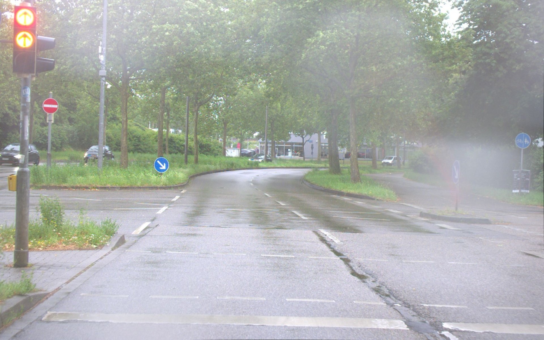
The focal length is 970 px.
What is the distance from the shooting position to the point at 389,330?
8.69m

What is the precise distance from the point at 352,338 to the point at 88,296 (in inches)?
124

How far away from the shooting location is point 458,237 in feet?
63.5

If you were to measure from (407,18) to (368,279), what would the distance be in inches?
1226

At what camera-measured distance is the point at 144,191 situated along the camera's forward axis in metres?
32.9

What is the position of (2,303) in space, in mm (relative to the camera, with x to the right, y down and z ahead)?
(-2325, 1180, 8442)

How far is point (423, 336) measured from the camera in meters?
8.55

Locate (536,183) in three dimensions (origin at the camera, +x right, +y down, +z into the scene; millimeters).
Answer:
(10310, 636, 37644)

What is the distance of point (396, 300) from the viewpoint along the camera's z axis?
34.2 ft

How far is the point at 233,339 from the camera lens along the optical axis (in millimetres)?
7945

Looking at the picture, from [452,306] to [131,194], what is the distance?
2166cm

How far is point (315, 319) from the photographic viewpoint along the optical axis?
908cm

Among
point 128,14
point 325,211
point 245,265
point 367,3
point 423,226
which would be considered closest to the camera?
point 245,265

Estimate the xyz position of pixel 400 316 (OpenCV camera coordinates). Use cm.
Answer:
(127, 145, 945)

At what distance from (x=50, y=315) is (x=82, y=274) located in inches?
107

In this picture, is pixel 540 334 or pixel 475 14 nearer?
pixel 540 334

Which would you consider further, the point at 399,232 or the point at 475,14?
the point at 475,14

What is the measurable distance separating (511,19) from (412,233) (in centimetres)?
3010

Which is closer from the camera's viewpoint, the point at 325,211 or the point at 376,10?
the point at 325,211

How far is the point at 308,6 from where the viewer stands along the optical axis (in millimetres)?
42436

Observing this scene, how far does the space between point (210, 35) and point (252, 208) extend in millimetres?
24688

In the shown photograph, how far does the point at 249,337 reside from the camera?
319 inches

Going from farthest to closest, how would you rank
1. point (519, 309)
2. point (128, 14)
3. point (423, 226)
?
1. point (128, 14)
2. point (423, 226)
3. point (519, 309)
